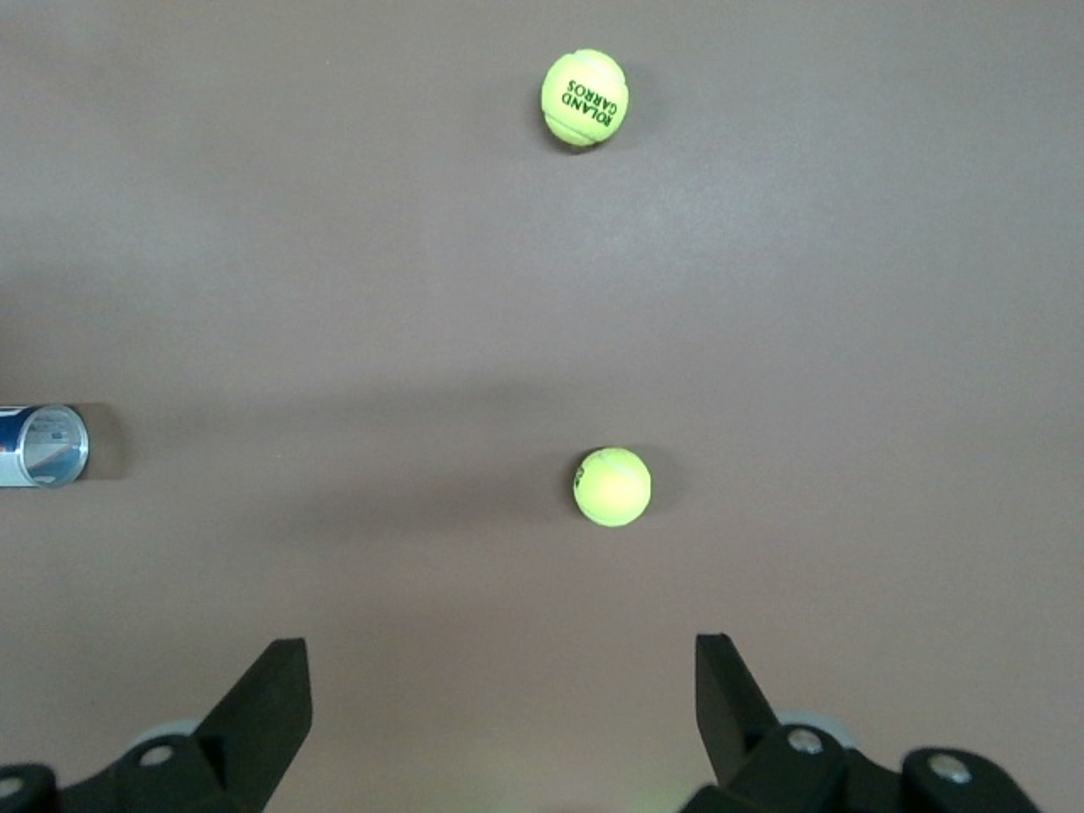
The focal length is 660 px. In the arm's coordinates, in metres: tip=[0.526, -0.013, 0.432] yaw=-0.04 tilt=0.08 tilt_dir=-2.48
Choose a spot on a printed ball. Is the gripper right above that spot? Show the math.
Printed ball: pixel (585, 97)
Where the gripper would land: (558, 394)
Offset right in the image ≈ 0.024 m
Offset up in the image ≈ 0.237 m
Image right, in the arm's axes = (cos(yaw), sin(yaw)) = (cos(-0.04), sin(-0.04)) = (0.999, -0.040)
Image up, in the arm's axes = (-sin(yaw), cos(yaw)) = (0.040, 0.999)
Move = offset right · image right + offset up · image up = 0.024 · (0.999, -0.040) + 0.237 · (0.040, 0.999) = (0.033, 0.236) m
Target = tip + move = (0.526, -0.013) + (0.033, 0.236) = (0.559, 0.223) m
Distance to move = √(0.033² + 0.236²) = 0.238 m
Lined up (within 0.02 m)? 0.238 ≥ 0.02, so no
